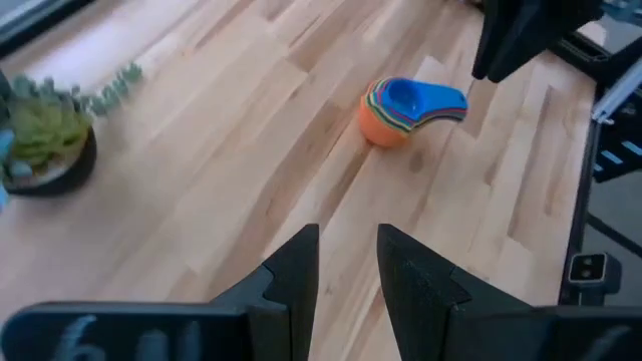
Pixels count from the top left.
I'm about to grab the blue cup. How wide is it? Answer: 0.059 m
